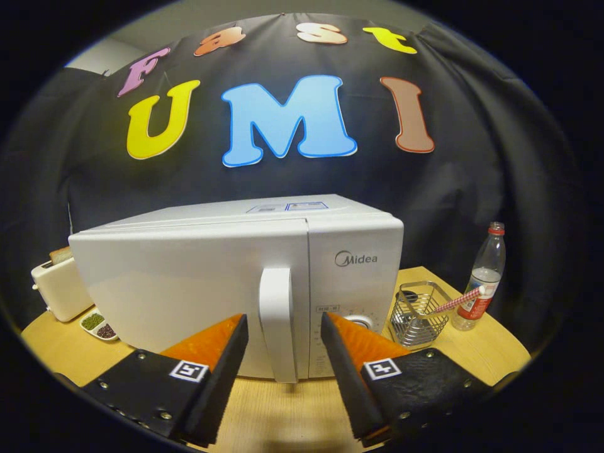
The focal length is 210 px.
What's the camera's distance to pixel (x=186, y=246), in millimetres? 131 millimetres
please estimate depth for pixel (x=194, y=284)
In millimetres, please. 138 millimetres
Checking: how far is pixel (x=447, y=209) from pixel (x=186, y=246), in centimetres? 61.3 centimetres
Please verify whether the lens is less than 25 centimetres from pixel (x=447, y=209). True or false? False
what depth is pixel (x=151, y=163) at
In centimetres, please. 48.1 centimetres
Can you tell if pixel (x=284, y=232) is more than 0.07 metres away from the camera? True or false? True
